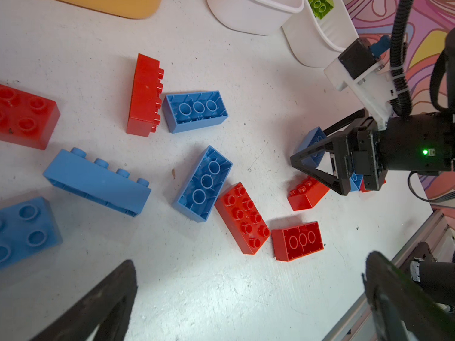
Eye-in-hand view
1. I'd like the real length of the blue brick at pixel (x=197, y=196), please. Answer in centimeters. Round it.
~7 cm
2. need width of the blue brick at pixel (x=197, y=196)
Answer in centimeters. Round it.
~3 cm
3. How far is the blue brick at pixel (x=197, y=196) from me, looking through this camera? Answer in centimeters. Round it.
~19 cm
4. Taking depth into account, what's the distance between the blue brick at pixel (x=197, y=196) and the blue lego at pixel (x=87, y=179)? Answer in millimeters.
~88 mm
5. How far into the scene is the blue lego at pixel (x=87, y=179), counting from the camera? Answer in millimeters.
~139 mm
